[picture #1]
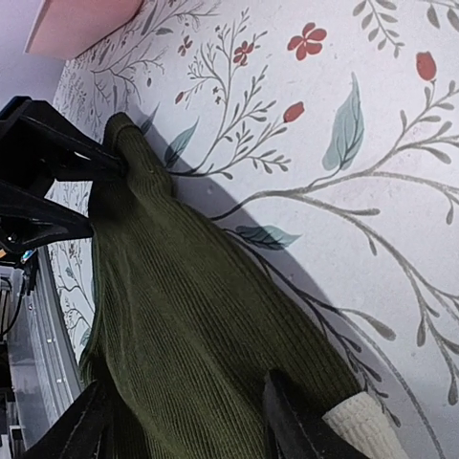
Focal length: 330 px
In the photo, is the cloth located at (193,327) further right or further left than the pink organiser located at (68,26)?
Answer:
right
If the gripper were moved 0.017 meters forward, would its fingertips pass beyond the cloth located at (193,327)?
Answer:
no
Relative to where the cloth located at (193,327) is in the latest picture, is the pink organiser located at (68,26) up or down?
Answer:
up
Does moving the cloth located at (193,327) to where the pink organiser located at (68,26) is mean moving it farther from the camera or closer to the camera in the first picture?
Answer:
farther
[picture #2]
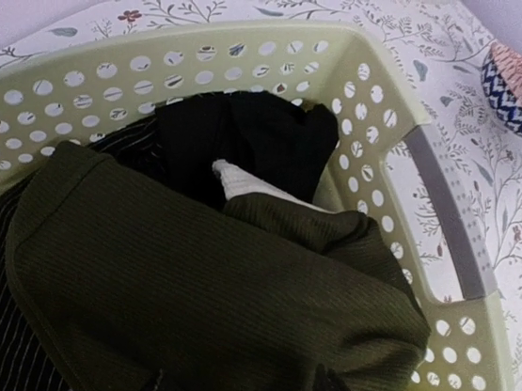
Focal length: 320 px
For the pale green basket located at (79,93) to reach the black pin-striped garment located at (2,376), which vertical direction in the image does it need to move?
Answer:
down
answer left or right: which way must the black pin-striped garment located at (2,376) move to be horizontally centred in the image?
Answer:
right
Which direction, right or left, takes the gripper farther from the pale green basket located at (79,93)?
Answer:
right
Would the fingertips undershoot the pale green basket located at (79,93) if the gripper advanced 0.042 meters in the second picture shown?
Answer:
yes
